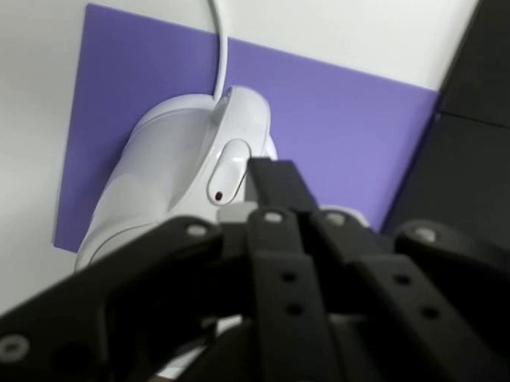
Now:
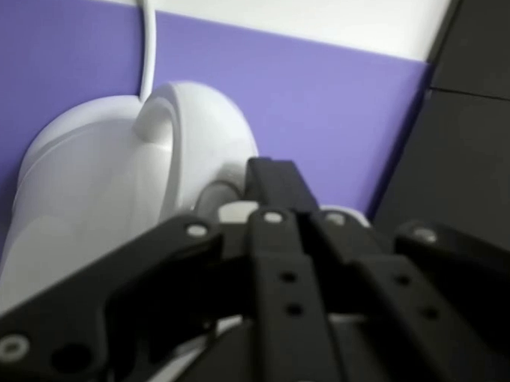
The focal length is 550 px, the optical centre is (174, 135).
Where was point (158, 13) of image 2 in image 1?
[229, 39]
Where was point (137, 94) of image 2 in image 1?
[212, 94]
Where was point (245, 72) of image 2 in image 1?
[291, 86]
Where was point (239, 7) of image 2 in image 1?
[288, 38]
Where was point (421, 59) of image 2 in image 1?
[434, 88]
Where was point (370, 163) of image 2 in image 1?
[392, 167]
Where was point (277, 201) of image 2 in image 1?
on the gripper
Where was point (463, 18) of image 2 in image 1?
[467, 59]
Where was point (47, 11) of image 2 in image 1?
[156, 33]
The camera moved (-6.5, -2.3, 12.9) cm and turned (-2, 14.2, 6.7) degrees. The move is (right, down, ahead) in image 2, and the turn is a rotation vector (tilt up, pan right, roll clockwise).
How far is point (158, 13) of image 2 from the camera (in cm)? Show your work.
Same point in image 1: (229, 39)
Lens distortion: small
With the camera's turn undone = (229, 39) rotated by (2, -14.2, -6.7) degrees = (79, 20)
Parallax in x = 79 − 158 = -79 px
Pixels from centre = 79 − 174 = -95 px
Depth = (focal length × move right − pixels from centre × move ahead) / parallax = (550 × (-6.5) − (-95) × 12.9) / (-79) = (-3575 − (-1225.5)) / (-79) = -2349.5 / (-79) = 29.7 cm
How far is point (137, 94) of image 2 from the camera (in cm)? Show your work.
Same point in image 1: (212, 94)
Lens distortion: small
With the camera's turn undone = (212, 94) rotated by (2, -14.2, -6.7) degrees = (68, 78)
Parallax in x = 68 − 137 = -69 px
Pixels from centre = 68 − 174 = -106 px
Depth = (focal length × move right − pixels from centre × move ahead) / parallax = (550 × (-6.5) − (-106) × 12.9) / (-69) = (-3575 − (-1367.4)) / (-69) = -2207.6 / (-69) = 32.0 cm
